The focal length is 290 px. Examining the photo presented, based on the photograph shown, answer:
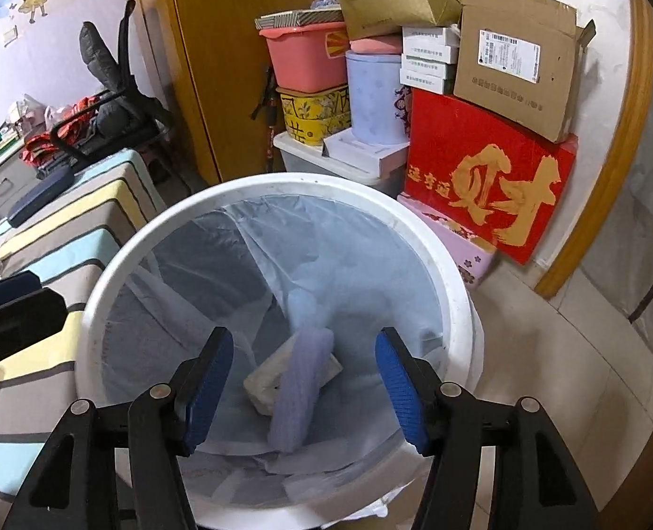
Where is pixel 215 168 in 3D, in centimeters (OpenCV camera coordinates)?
(-36.3, -32.3, 87.6)

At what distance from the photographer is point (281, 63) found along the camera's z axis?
674 mm

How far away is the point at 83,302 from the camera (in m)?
0.17

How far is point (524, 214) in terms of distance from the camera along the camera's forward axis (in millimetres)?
521

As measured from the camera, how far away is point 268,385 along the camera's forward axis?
238 millimetres

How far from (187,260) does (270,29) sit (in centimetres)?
72.7

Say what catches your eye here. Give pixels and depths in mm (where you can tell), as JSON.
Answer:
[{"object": "wooden cabinet", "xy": [219, 44], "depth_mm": 600}, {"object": "lilac cylinder", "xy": [374, 95], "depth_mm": 631}, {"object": "crumpled paper bag", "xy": [271, 381], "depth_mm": 240}, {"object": "pink tub", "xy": [308, 58], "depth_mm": 617}, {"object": "bin", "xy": [456, 281], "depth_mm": 149}, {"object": "lilac foam net", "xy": [299, 388]}]

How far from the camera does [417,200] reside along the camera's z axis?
757 mm

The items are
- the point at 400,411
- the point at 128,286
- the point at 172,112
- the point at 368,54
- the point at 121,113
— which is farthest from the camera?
the point at 172,112

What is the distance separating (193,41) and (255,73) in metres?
0.23

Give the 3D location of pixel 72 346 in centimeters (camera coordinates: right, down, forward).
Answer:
(-17.5, 5.9, 13.9)

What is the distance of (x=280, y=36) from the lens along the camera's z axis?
0.58m

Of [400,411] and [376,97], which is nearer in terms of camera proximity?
[400,411]

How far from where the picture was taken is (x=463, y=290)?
0.473ft

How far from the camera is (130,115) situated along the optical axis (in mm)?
659

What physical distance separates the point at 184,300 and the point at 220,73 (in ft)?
2.45

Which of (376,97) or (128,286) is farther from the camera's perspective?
(376,97)

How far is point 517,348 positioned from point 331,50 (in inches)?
36.86
